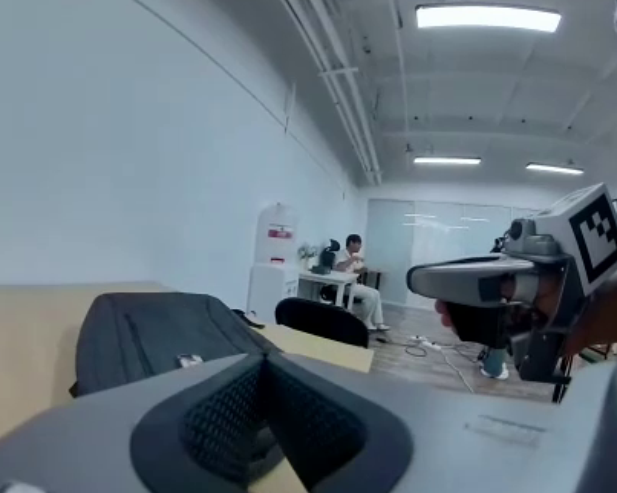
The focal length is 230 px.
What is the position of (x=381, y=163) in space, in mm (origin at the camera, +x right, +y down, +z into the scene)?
(1497, -1641, 4504)

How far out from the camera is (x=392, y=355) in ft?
7.40

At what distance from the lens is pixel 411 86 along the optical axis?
2.88 m

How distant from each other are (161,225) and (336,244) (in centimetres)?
254.5

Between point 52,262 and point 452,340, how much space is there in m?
3.72

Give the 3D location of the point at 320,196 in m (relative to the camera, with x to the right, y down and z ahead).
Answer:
(0.159, -0.612, 2.846)

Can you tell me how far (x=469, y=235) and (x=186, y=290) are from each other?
4824 millimetres

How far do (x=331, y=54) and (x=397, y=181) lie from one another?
3.36 meters

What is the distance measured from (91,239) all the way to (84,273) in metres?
0.14

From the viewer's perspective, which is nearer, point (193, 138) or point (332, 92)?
point (193, 138)

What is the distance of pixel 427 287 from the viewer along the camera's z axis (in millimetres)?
172

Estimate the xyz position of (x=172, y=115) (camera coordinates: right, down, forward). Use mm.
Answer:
(-634, -647, 899)

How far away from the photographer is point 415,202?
450.6 centimetres

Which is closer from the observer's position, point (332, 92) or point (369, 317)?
point (332, 92)

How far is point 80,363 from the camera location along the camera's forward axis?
197 mm

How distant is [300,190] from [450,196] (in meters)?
3.50

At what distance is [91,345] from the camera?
0.23 metres

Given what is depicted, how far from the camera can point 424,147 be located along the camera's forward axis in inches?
167.27

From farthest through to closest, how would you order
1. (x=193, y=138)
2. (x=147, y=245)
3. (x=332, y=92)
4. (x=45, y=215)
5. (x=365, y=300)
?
(x=365, y=300) > (x=332, y=92) > (x=193, y=138) > (x=147, y=245) > (x=45, y=215)

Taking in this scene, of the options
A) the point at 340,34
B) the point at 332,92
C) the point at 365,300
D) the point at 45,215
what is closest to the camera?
the point at 45,215

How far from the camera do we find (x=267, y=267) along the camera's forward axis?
5.331ft

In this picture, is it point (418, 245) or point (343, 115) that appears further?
point (418, 245)

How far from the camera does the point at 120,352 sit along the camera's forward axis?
255mm
